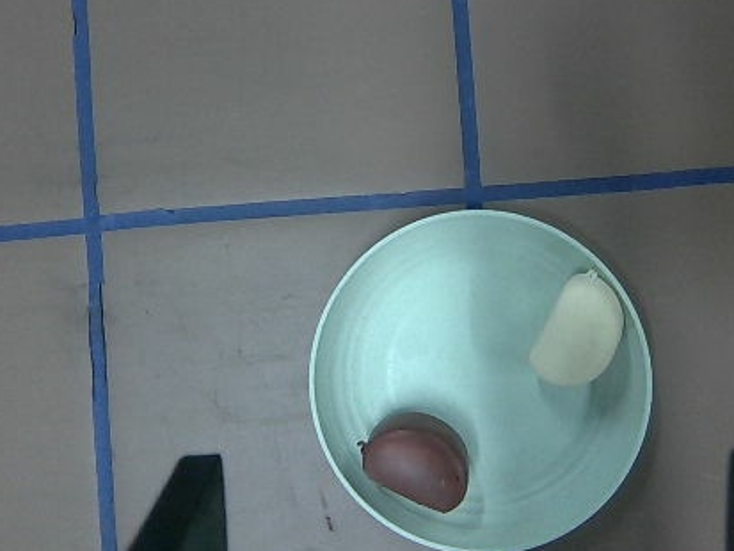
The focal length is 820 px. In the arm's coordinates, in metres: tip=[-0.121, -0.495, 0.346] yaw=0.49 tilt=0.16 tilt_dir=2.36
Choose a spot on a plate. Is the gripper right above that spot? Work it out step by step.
Plate: pixel (430, 324)
Going straight down, the gripper lands at: (456, 298)
Error right in the image ≈ -0.016 m
Error up in the image ≈ -0.015 m
Image right, in the arm's axes = (cos(yaw), sin(yaw)) = (cos(0.49), sin(0.49)) = (0.882, 0.471)
Image up, in the arm's axes = (-sin(yaw), cos(yaw)) = (-0.471, 0.882)
Move = error right × image right + error up × image up = -0.016 × (0.882, 0.471) + (-0.015) × (-0.471, 0.882) = (-0.007, -0.021) m
Goal = tip + move = (-0.121, -0.495) + (-0.007, -0.021) = (-0.128, -0.516) m
Length of the move = √((-0.007)² + (-0.021)²) = 0.022 m
Lined up (within 0.02 m)? 0.022 ≥ 0.02, so no
